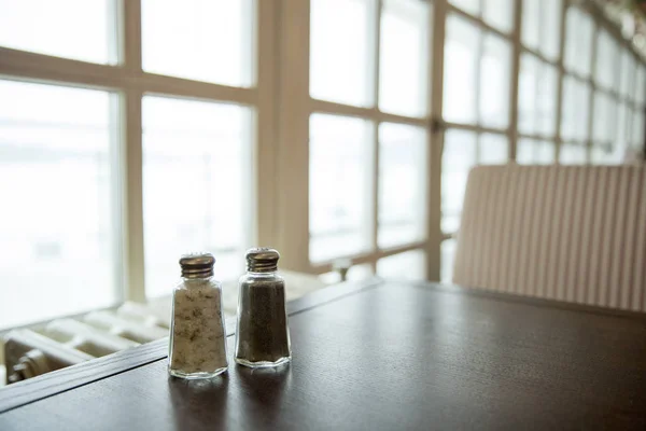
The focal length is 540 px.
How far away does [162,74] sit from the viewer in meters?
1.07

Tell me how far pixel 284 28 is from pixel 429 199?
3.23 ft

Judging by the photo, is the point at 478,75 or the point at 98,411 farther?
the point at 478,75

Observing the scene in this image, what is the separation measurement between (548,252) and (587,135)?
3.44 meters

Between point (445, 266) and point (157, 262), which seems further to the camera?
point (445, 266)

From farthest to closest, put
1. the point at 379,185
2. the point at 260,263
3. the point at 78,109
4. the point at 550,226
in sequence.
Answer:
1. the point at 379,185
2. the point at 550,226
3. the point at 78,109
4. the point at 260,263

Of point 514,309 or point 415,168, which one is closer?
point 514,309

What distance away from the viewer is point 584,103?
4.09 metres

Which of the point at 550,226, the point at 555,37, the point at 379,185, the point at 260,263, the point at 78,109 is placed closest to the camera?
the point at 260,263

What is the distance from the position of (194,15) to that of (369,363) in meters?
0.97

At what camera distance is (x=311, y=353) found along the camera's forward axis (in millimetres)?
590

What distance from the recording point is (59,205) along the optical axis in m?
1.03

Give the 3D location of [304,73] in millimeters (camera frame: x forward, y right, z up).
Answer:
(1405, -49, 368)

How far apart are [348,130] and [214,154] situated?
21.1 inches

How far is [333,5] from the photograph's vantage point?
1620 millimetres

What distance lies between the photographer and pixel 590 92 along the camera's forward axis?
13.6 feet

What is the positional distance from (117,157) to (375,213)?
924mm

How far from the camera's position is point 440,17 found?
2.02 metres

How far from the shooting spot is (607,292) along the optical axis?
44.8 inches

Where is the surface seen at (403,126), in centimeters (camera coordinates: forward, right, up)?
(192, 29, 32)

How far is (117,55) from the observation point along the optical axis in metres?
1.01

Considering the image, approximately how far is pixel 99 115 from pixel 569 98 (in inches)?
142

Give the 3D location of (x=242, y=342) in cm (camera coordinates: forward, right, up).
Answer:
(55, -8, -13)
